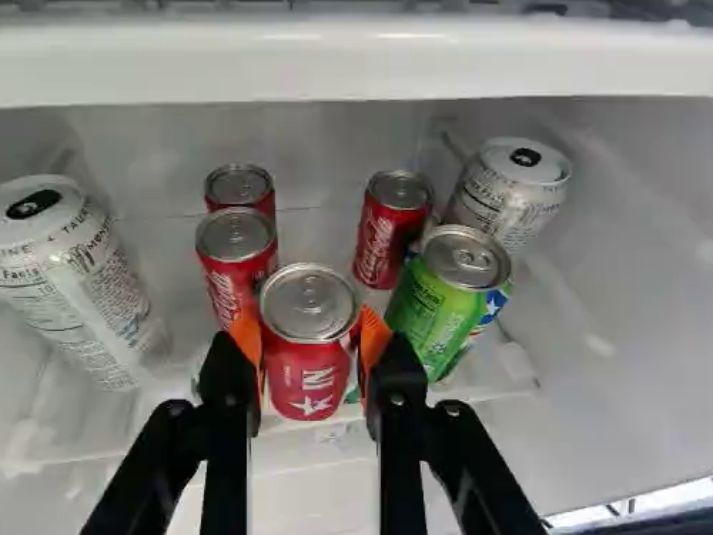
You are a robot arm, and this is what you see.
Compute the real length of the red can at (308,371). (Unit: cm) A rough figure will do. Say it as you would aloud.
Answer:
eight centimetres
Set the gripper width for the red can at (308,371): how wide is it? (Unit: cm) A rough figure will do. Say it as you would aloud.
Answer:
four centimetres
Between the white ledge at (298,62) and the green can at (447,300), what's closest to the camera?
Answer:
the white ledge
Give me the range from the camera to the red can at (308,371). (Unit: cm) A rough figure will do. Say it as you would aloud.
Answer:
sixteen centimetres
